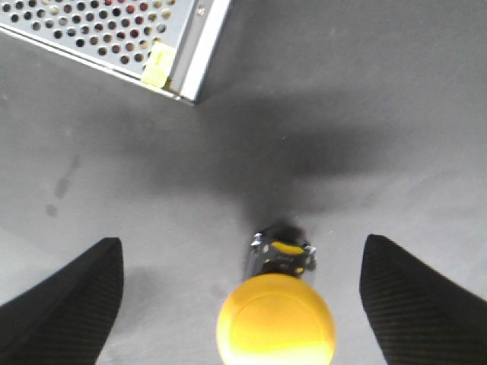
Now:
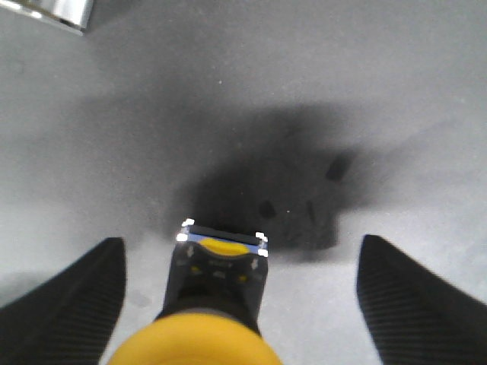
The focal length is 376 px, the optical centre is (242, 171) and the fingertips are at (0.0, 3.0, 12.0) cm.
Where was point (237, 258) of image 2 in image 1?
[296, 255]
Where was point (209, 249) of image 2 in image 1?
[278, 249]
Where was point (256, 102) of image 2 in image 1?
[308, 151]
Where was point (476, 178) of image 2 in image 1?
[476, 213]
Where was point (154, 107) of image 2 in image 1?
[237, 155]
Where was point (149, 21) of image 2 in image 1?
[237, 97]
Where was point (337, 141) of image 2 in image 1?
[368, 181]
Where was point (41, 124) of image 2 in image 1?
[163, 167]
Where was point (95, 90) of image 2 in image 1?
[199, 144]
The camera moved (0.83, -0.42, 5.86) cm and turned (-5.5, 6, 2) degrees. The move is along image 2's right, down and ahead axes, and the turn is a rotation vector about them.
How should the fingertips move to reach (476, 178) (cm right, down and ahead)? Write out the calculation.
Same point in image 1: (476, 213)
Lens distortion: small
Without the rotation = (476, 213) rotated by (5.5, -6, -2) degrees = (424, 168)
Parallax in x = 424 - 476 = -52 px
Pixels from centre = 424 - 242 = 182 px
Depth = (focal length · move right - pixels from centre · move ahead) / parallax = (376 · 0.83 - 182 · 5.86) / (-52) = (312.08 - 1066.52) / (-52) = -754.44 / (-52) = 14.5 cm
Right of the camera = (x - centre x) · depth / focal length = (476 - 242) · 14.5 / 376 = 9.0 cm
Down from the camera = (y - centre y) · depth / focal length = (178 - 171) · 14.5 / 376 = 0.3 cm
From the fingertips = (right, down, depth) - fingertips = (9.0, 0.3, 14.5) - (0.0, 3.0, 12.0) = (9.0, -2.7, 2.5) cm
Between the fingers? no
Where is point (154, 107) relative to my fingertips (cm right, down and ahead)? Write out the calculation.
Same point in image 1: (237, 155)
Lens distortion: small
Without the rotation = (237, 155) rotated by (5.5, -6, -2) degrees = (196, 119)
Parallax in x = 196 - 154 = 42 px
Pixels from centre = 196 - 242 = -46 px
Depth = (focal length · move right - pixels from centre · move ahead) / parallax = (376 · 0.83 - (-46) · 5.86) / 42 = (312.08 - (-269.56)) / 42 = 581.64 / 42 = 13.8 cm
Right of the camera = (x - centre x) · depth / focal length = (154 - 242) · 13.8 / 376 = -3.2 cm
Down from the camera = (y - centre y) · depth / focal length = (107 - 171) · 13.8 / 376 = -2.3 cm
From the fingertips = (right, down, depth) - fingertips = (-3.2, -2.3, 13.8) - (0.0, 3.0, 12.0) = (-3.2, -5.3, 1.8) cm
Between the fingers? no
